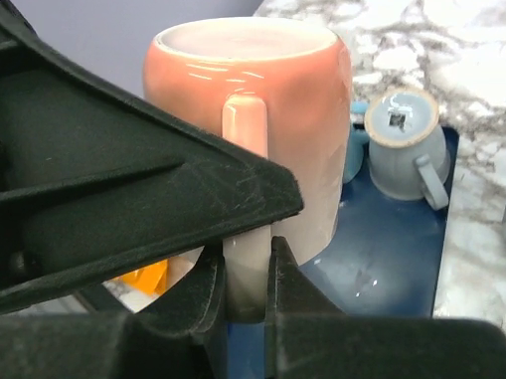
> If the robot picked up the tray located at (378, 268) and carried it over to the mug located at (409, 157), would it move up or down in the image?
Up
> Check this for me: is the mug narrower than 3 centimeters?
No
